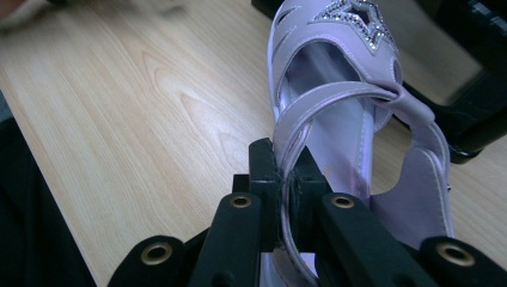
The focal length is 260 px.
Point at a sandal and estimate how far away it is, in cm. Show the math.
Pixel: (338, 92)
Edge pixels: (274, 142), (445, 142)
Span in the image = 445 − 274 = 171 px
Physical span ≈ 6.6 cm
Distance from the camera = focal length × physical span / span in the image = 260 × 6.6 / 171 = 10.0 cm
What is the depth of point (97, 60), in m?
0.263
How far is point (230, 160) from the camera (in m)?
0.214
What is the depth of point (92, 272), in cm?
17.7
